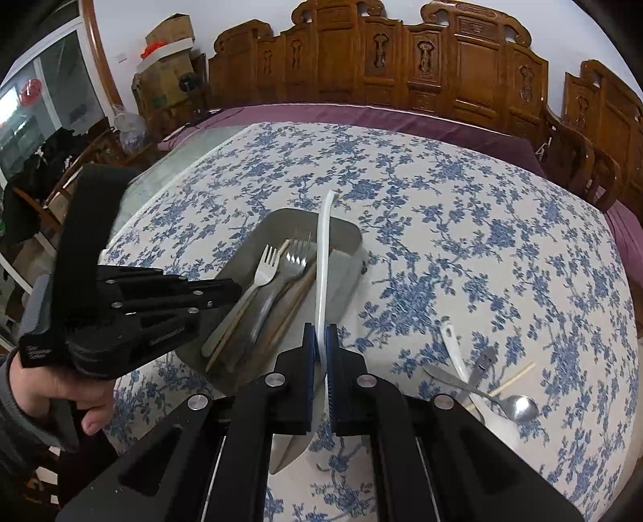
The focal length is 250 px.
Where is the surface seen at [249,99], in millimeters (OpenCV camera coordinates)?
(-466, -1138, 1309)

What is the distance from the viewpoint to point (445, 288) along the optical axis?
0.850 feet

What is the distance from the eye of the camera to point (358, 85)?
97.5 cm

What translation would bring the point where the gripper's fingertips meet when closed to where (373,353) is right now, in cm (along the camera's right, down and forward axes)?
(5.1, 4.4, 9.9)

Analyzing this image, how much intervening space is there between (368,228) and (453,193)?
174 millimetres

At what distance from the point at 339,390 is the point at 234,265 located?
0.713ft

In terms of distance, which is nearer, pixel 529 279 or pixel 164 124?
pixel 529 279

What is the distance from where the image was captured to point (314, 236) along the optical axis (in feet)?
1.01

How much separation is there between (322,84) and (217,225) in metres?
1.16

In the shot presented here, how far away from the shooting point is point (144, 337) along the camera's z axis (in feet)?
0.32

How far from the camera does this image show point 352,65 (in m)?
0.92

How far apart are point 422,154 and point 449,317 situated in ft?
1.19

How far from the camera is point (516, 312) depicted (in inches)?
8.75

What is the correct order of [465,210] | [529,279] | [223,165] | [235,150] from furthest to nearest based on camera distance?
[235,150] → [223,165] → [465,210] → [529,279]

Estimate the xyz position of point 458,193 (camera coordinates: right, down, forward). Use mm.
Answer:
(233, -131, 356)

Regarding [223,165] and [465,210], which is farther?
[223,165]

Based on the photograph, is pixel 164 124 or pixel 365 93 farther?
pixel 164 124

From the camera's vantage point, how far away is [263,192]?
41.8 centimetres

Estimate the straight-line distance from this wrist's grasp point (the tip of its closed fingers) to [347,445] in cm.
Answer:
13.0

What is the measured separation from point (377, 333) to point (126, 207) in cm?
70.5

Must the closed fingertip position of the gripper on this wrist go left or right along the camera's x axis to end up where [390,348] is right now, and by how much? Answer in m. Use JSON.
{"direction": "right", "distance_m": 0.069}

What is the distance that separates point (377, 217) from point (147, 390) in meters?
0.39

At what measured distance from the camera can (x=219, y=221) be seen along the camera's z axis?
386 mm

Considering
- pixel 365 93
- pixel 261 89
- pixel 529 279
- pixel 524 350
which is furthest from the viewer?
pixel 261 89

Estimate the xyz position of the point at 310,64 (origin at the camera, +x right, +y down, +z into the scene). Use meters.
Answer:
(-0.050, -1.128, 1.001)

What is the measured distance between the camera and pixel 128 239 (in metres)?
0.41

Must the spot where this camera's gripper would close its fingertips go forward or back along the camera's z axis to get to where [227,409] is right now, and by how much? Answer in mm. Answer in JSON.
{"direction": "back", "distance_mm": 61}
